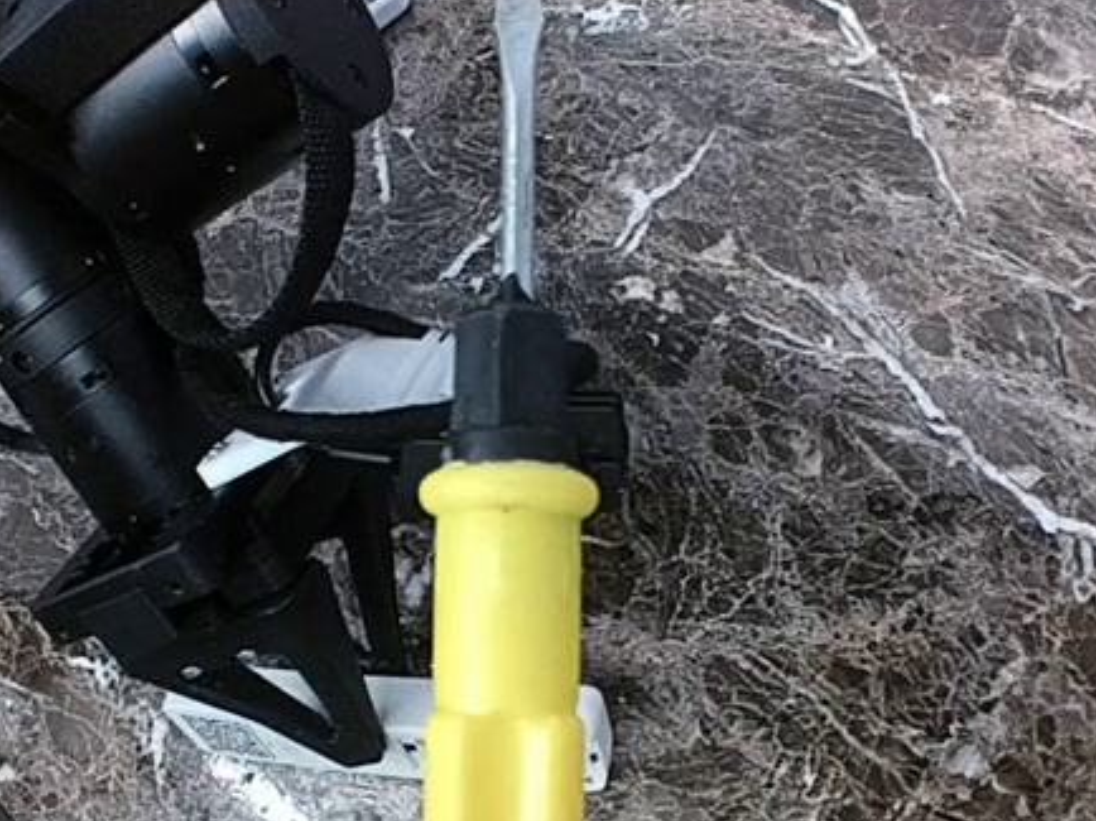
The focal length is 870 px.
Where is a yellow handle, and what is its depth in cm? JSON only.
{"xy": [506, 751], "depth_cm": 8.1}
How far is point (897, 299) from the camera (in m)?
0.28
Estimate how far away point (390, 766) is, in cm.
27.8
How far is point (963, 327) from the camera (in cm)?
27.2
